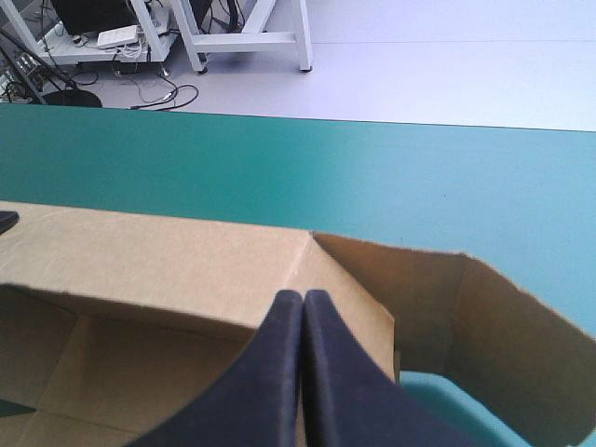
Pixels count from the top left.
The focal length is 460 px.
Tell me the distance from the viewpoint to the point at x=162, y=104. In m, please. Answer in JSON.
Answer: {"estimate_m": 2.228}
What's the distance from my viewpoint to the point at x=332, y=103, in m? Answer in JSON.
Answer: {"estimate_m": 2.034}
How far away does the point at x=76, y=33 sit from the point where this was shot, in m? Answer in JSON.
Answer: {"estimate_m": 2.351}
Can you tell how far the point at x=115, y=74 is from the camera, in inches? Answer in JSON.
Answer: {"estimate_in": 97.5}
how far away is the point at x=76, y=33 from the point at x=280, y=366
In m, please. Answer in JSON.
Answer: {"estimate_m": 2.676}
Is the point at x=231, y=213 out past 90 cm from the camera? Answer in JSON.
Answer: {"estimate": false}
